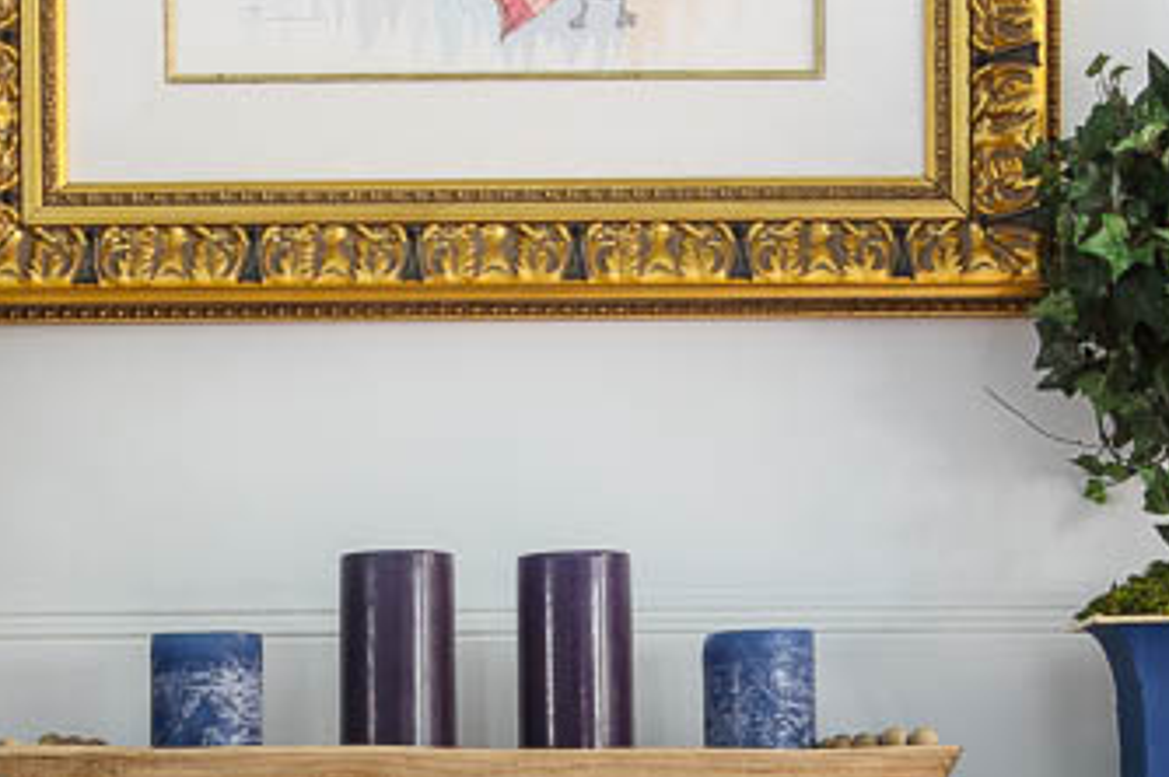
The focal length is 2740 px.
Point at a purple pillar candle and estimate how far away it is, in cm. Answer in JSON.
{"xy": [579, 652], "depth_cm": 189.0}
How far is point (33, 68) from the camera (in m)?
2.01
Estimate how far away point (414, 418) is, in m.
2.04
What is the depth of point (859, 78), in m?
2.02
